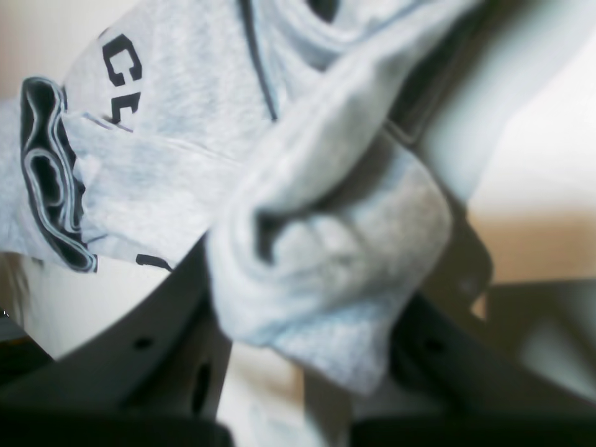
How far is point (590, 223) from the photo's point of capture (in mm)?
78

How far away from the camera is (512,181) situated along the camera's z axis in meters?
0.087

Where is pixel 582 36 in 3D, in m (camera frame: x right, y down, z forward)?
(0.064, -0.042, 0.078)

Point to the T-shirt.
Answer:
(181, 92)

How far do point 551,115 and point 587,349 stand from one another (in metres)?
0.055

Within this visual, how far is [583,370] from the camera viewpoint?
79 millimetres

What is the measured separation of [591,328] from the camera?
0.256ft

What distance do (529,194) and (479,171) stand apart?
0.013 meters

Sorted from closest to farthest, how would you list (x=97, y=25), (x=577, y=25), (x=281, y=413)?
(x=577, y=25) < (x=281, y=413) < (x=97, y=25)

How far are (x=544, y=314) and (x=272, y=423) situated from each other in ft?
0.357

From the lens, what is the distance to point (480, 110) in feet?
0.297

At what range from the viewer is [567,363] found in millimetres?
81

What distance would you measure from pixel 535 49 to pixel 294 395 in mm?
134

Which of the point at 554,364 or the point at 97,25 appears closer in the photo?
the point at 554,364

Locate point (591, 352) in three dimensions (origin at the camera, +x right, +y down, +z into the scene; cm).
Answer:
(6.6, 2.9, 7.8)

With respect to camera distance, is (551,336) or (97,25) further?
(97,25)

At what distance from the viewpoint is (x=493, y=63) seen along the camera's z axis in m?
0.088

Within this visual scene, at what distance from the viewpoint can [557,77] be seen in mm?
81
